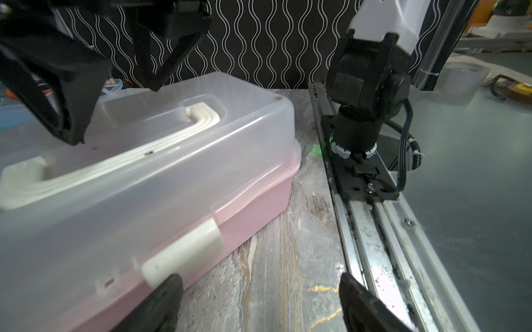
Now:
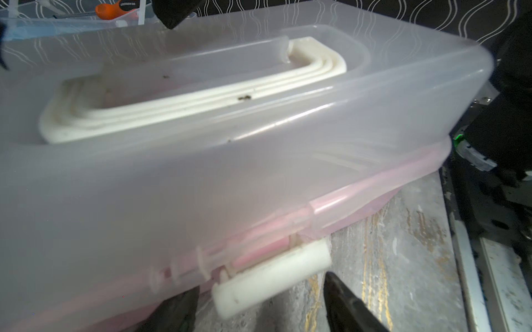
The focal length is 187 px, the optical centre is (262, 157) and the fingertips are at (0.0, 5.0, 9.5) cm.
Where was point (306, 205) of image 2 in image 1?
[209, 209]
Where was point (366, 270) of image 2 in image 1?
[281, 247]
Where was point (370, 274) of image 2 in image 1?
[284, 248]
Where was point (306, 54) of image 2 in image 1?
[196, 115]
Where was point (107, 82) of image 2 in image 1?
[47, 161]
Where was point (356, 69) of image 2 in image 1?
[221, 121]
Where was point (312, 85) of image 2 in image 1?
[193, 136]
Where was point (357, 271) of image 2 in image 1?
[276, 250]
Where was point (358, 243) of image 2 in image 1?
[275, 231]
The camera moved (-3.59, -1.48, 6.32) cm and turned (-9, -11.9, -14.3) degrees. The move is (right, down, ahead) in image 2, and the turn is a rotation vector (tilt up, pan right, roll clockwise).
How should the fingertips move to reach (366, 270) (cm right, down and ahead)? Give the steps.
Same point in image 1: (281, 247)
Lens distortion: small
Without the rotation = (281, 247) rotated by (9, 11.9, 14.3) degrees = (300, 222)
Shift in x = 300 - 366 = -66 px
Pixels from centre = 300 - 262 = 38 px
Depth = (focal length * move right - pixels from centre * move ahead) / shift = (187 * (-3.59) - 38 * 6.32) / (-66) = (-671.33 - 240.16) / (-66) = -911.49 / (-66) = 13.8 cm
Right of the camera ~ 7.7 cm
Down from the camera ~ 7.9 cm
Offset = (right, down, depth) - fingertips = (7.7, 7.9, 13.8) - (0.0, 5.0, 9.5) = (7.7, 2.9, 4.3) cm
Is that point where the fingertips would close? no
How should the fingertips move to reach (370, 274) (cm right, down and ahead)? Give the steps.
Same point in image 1: (284, 248)
Lens distortion: small
Without the rotation = (284, 248) rotated by (9, 11.9, 14.3) degrees = (302, 224)
Shift in x = 302 - 370 = -68 px
Pixels from centre = 302 - 262 = 40 px
Depth = (focal length * move right - pixels from centre * move ahead) / shift = (187 * (-3.59) - 40 * 6.32) / (-68) = (-671.33 - 252.8) / (-68) = -924.13 / (-68) = 13.6 cm
Right of the camera ~ 7.9 cm
Down from the camera ~ 8.0 cm
Offset = (right, down, depth) - fingertips = (7.9, 8.0, 13.6) - (0.0, 5.0, 9.5) = (7.9, 3.0, 4.1) cm
Is that point where the fingertips would close? no
